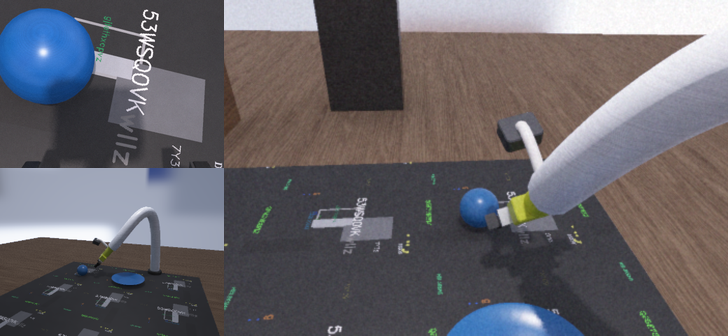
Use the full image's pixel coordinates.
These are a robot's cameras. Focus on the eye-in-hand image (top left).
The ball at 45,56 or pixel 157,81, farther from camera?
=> pixel 157,81
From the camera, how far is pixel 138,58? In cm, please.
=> 23.0 cm
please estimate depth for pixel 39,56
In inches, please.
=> 5.8 in
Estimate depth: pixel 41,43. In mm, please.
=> 148 mm
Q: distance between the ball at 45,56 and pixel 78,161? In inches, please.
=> 3.4 in
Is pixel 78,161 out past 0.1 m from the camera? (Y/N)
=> Y
